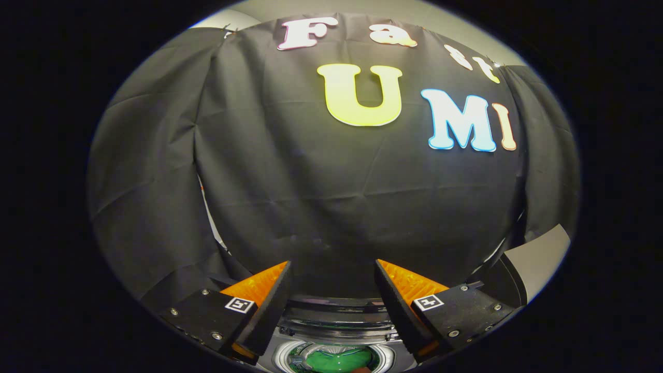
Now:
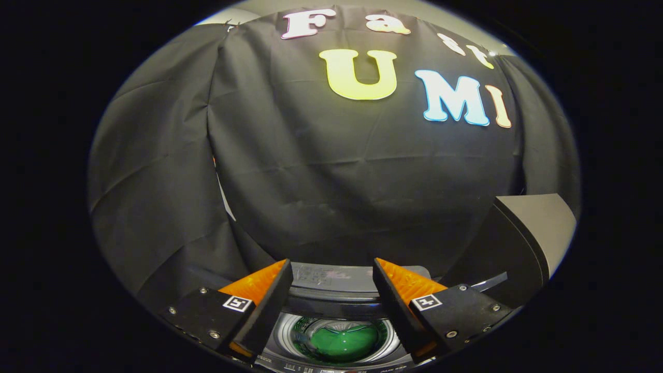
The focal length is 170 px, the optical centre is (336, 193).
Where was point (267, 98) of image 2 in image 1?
[258, 122]
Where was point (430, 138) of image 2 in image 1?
[434, 168]
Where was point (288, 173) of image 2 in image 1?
[280, 207]
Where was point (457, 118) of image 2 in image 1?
[463, 145]
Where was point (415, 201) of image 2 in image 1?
[415, 235]
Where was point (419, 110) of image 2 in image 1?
[424, 136]
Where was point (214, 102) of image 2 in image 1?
[201, 122]
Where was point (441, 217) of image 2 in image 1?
[440, 248]
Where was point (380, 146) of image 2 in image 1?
[381, 179]
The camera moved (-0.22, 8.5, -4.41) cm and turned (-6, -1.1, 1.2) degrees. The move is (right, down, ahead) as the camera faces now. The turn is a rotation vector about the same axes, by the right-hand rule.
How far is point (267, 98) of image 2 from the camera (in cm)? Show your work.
In image 1: (258, 122)
Lens distortion: too large to triangulate
Depth ≈ 50.4 cm
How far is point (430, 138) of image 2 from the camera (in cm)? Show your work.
In image 1: (434, 168)
Lens distortion: too large to triangulate
Depth ≈ 59.7 cm
